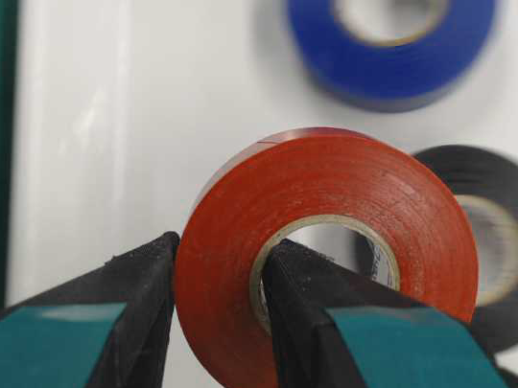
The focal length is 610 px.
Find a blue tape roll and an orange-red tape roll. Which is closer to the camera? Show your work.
Blue tape roll: pixel (404, 77), depth ≈ 20.9 cm
Orange-red tape roll: pixel (439, 251), depth ≈ 12.7 cm
Compare the depths: 12.7 < 20.9
Answer: orange-red tape roll
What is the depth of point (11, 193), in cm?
26.4
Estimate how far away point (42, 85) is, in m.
0.243
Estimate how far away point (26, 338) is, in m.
0.085
